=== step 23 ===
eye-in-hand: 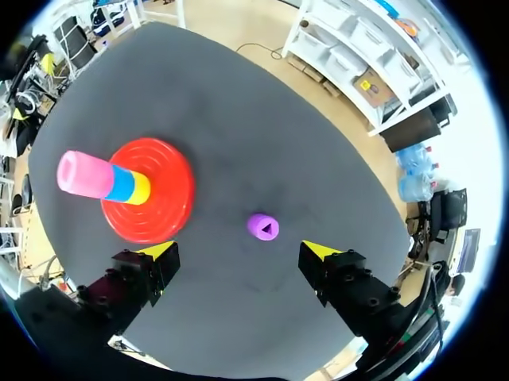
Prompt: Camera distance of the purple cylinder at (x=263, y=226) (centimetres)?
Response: Roughly 20.8 cm from the viewpoint.

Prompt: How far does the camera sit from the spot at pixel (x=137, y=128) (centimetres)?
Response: Around 25.6 cm.

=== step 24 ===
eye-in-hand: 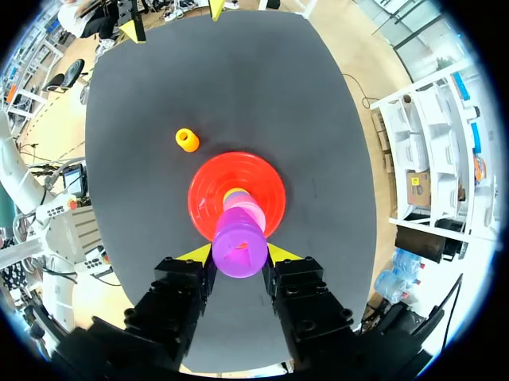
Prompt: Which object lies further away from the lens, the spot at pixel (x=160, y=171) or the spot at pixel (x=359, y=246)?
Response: Probably the spot at pixel (x=359, y=246).

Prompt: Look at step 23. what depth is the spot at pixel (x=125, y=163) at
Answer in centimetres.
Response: It's 22.5 cm away.

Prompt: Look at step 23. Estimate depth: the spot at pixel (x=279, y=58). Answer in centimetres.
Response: Depth: 119.6 cm.

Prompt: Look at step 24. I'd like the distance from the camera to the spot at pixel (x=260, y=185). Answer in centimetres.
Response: Close to 28.4 cm.

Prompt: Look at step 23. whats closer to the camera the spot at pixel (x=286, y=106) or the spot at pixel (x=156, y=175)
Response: The spot at pixel (x=156, y=175) is closest.

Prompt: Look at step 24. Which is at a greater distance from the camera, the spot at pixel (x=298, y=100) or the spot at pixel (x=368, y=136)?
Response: Probably the spot at pixel (x=368, y=136).

